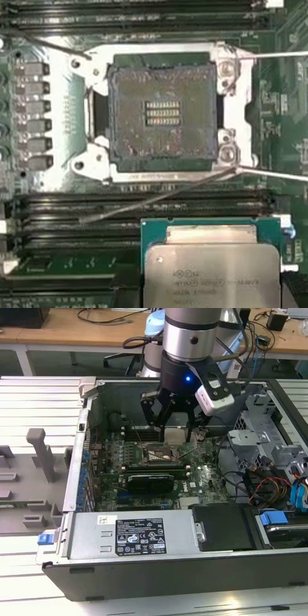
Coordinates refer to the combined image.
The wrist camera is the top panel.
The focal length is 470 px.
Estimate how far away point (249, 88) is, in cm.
25.0
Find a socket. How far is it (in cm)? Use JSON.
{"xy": [165, 111], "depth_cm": 25.9}
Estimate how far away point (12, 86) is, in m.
0.261
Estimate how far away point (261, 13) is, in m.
0.253
